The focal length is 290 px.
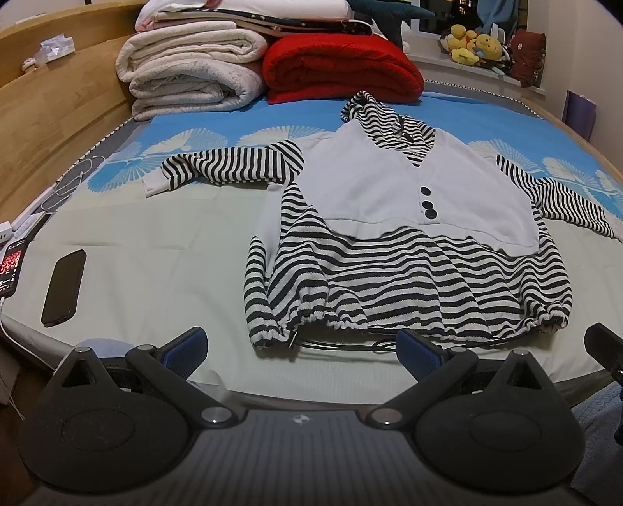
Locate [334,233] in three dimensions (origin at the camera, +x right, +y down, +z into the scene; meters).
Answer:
(0.041, -0.034, 0.390)

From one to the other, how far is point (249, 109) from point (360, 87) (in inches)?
15.93

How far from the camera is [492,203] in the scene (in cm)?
45.6

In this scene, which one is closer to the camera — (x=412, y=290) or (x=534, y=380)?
(x=534, y=380)

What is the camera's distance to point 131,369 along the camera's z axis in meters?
0.078

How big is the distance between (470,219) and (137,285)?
541mm

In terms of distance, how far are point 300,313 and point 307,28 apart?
104.7 cm

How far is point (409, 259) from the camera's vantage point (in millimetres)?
361

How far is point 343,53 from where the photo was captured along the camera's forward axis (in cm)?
78.5

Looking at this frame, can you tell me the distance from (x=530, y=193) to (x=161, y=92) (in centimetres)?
123.3

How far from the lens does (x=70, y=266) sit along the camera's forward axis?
405 millimetres

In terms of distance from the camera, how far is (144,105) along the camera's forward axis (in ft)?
3.051

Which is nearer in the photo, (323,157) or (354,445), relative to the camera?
(354,445)

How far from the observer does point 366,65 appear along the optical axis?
0.812 metres

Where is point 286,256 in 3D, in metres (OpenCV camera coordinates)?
(-0.020, -0.003, 0.336)

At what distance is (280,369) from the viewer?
0.292 m

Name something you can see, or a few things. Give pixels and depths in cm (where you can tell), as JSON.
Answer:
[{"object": "red quilt", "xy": [339, 66], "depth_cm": 82.6}, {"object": "wooden headboard", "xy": [51, 113]}, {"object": "dark phone", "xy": [64, 286], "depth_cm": 37.2}, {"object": "lit phone", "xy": [12, 265]}, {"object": "bed", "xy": [156, 241], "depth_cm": 44.4}]

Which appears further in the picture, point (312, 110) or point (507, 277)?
point (312, 110)
